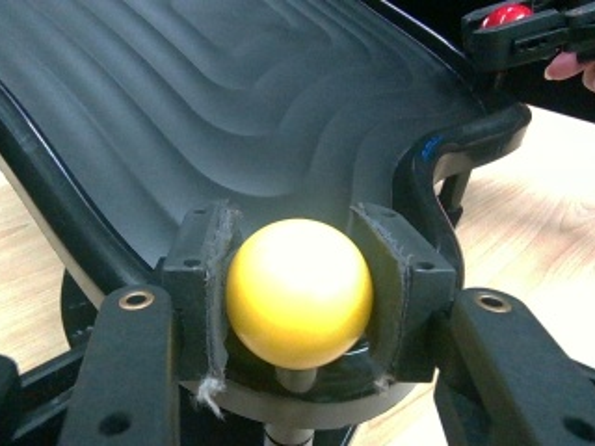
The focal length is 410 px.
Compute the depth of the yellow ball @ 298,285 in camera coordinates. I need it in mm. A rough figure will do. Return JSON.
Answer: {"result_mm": 82}
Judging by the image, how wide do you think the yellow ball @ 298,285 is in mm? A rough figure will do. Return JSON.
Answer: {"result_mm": 31}
